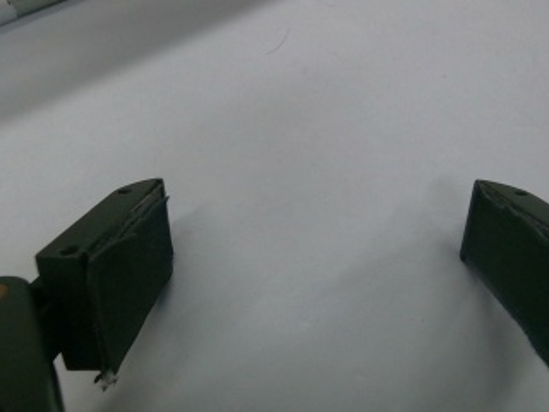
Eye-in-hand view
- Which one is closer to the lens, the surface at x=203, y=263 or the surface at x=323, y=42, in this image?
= surface at x=203, y=263
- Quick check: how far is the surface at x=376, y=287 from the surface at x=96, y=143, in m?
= 0.097
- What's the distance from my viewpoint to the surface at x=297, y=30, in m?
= 0.141
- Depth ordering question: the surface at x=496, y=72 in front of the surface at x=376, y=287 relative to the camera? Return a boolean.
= False
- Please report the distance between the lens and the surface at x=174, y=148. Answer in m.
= 0.120
